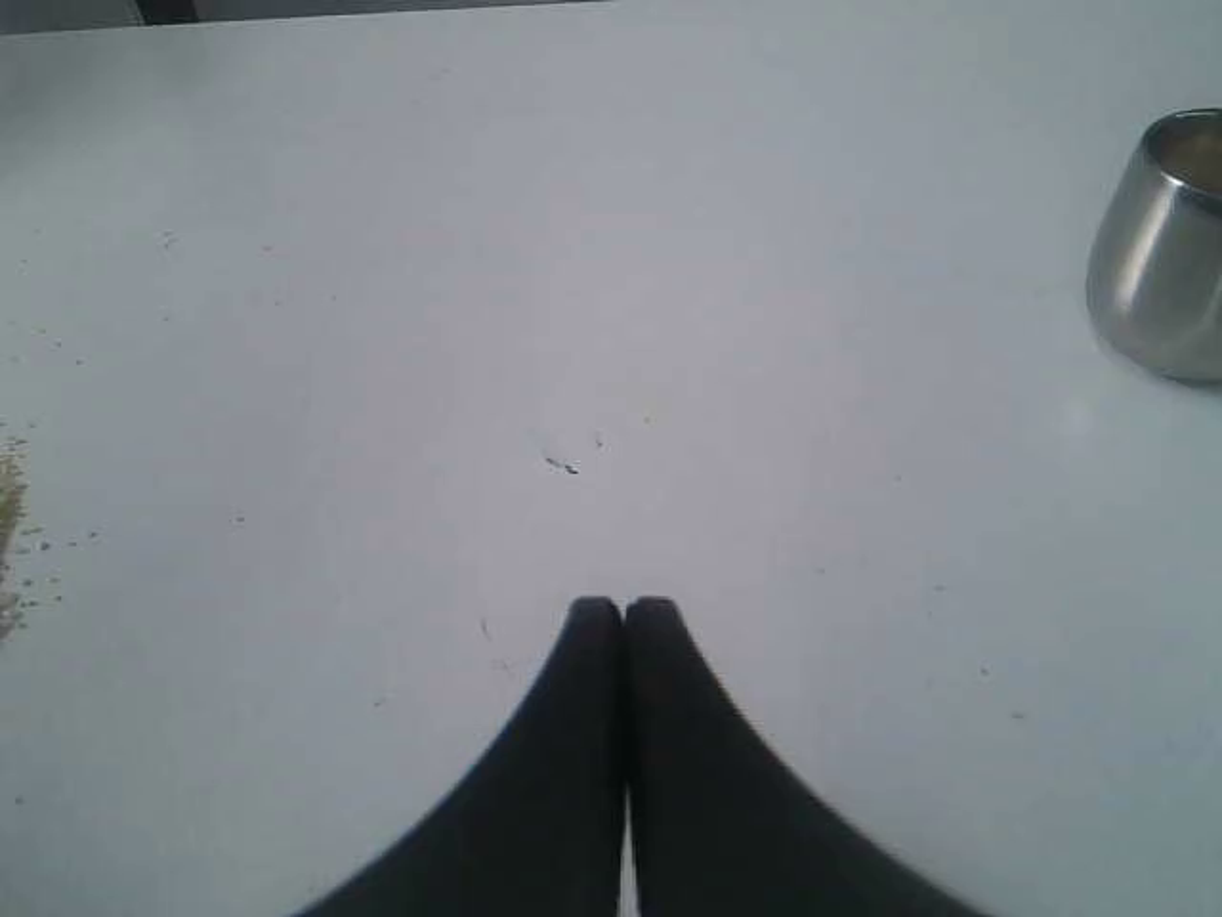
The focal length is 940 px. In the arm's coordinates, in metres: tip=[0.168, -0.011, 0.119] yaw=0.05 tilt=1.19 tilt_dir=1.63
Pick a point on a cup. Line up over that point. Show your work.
Cup: at (1161, 249)
Where the gripper would land: below the picture
Gap right in the picture ~ 0.176 m
Gap up in the picture ~ 0.196 m
Picture right, in the arm's axes = (cos(yaw), sin(yaw)) = (cos(0.05), sin(0.05)) = (0.999, 0.050)
Picture up, in the arm's axes = (-sin(yaw), cos(yaw)) = (-0.050, 0.999)
Move = gap right * picture right + gap up * picture up = 0.176 * (0.999, 0.050) + 0.196 * (-0.050, 0.999) = (0.166, 0.205) m
Target = tip + move = (0.168, -0.011) + (0.166, 0.205) = (0.334, 0.194) m
Distance to move = sqrt(0.166**2 + 0.205**2) = 0.264 m
Lined up to begin with (within 0.02 m)? 0.264 >= 0.02, so no
